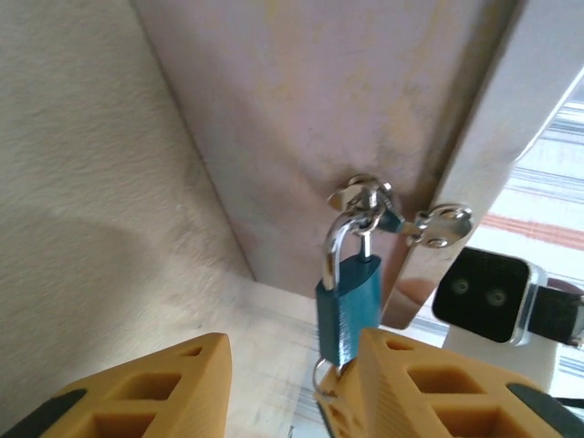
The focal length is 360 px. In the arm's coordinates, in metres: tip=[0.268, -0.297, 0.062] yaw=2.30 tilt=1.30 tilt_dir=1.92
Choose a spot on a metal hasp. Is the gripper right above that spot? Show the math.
Metal hasp: pixel (439, 227)
Spot straight below the gripper: (141, 301)
Error right in the image ≈ 0.034 m
Error up in the image ≈ 0.020 m
Image right, in the arm's axes = (cos(yaw), sin(yaw)) = (cos(2.30), sin(2.30)) = (-0.666, 0.746)
Image up, in the arm's axes = (-sin(yaw), cos(yaw)) = (-0.746, -0.666)
Move = error right * image right + error up * image up = 0.034 * (-0.666, 0.746) + 0.020 * (-0.746, -0.666) = (-0.038, 0.012) m
Goal = tip + move = (0.268, -0.297) + (-0.038, 0.012) = (0.230, -0.285) m
Distance to move = sqrt((-0.038)^2 + 0.012^2) = 0.040 m
Lined up (within 0.02 m)? 0.040 >= 0.02, so no
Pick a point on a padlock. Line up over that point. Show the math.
Padlock: pixel (349, 286)
Spot straight below the gripper: (141, 301)
Error right in the image ≈ 0.018 m
Error up in the image ≈ 0.007 m
Image right, in the arm's axes = (cos(yaw), sin(yaw)) = (cos(2.30), sin(2.30)) = (-0.666, 0.746)
Image up, in the arm's axes = (-sin(yaw), cos(yaw)) = (-0.746, -0.666)
Move = error right * image right + error up * image up = 0.018 * (-0.666, 0.746) + 0.007 * (-0.746, -0.666) = (-0.017, 0.009) m
Goal = tip + move = (0.268, -0.297) + (-0.017, 0.009) = (0.251, -0.288) m
Distance to move = sqrt((-0.017)^2 + 0.009^2) = 0.019 m
Lined up before the move (within 0.02 m)? 0.019 < 0.02, so yes
